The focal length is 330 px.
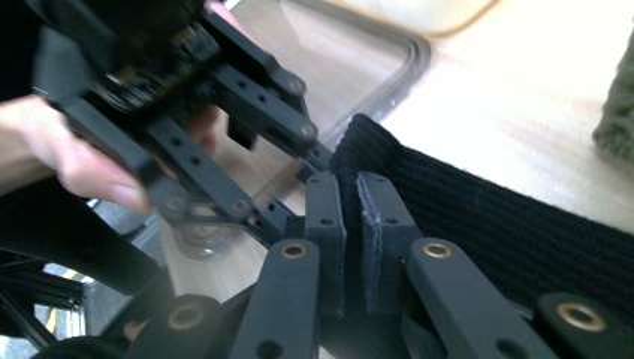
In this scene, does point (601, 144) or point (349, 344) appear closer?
point (349, 344)

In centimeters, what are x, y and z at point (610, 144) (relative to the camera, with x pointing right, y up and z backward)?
(11.4, 1.4, -12.4)

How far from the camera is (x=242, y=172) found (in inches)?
8.65

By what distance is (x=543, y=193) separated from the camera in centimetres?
13.1

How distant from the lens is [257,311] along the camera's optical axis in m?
0.052

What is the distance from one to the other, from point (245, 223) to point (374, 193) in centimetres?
5.7

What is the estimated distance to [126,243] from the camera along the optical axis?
44.2 centimetres

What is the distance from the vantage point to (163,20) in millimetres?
118

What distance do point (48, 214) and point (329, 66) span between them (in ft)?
1.116

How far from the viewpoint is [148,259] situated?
0.470 m

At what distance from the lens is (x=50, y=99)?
113mm

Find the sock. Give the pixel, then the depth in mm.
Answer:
(486, 225), 99 mm

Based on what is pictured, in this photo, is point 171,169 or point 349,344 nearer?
point 349,344

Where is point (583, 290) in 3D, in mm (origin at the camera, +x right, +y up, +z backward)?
(72, -30, -87)

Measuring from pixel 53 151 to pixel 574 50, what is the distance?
0.245 meters

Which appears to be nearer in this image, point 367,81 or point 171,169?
point 171,169

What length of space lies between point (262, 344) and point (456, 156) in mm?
139

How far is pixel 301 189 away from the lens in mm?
189
